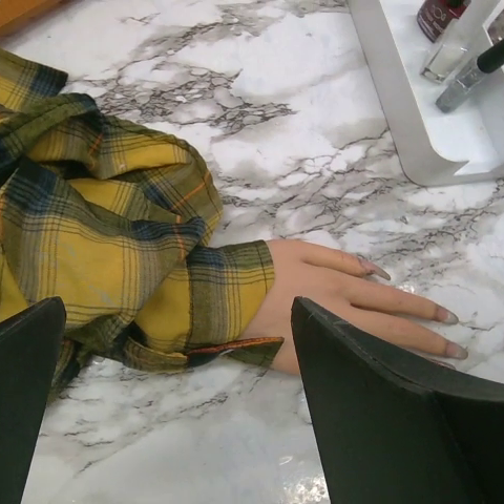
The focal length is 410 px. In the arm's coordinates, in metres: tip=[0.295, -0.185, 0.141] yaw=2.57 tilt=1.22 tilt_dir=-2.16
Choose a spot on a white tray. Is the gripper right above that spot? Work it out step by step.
White tray: at (470, 144)
Spot straight below the gripper: (173, 340)
Offset right in the image ≈ 0.233 m
Offset up in the image ≈ 0.159 m
Image right, in the arm's axes = (cos(yaw), sin(yaw)) = (cos(2.57), sin(2.57)) = (-0.841, 0.541)
Image up, in the arm's axes = (-sin(yaw), cos(yaw)) = (-0.541, -0.841)
Move = offset right × image right + offset up × image up = 0.233 × (-0.841, 0.541) + 0.159 × (-0.541, -0.841) = (-0.282, -0.008) m
New position = tip + move = (0.295, -0.185) + (-0.282, -0.008) = (0.013, -0.193) m
Distance to move = √((-0.282)² + (-0.008)²) = 0.282 m
Lined up (within 0.02 m)? 0.282 ≥ 0.02, so no
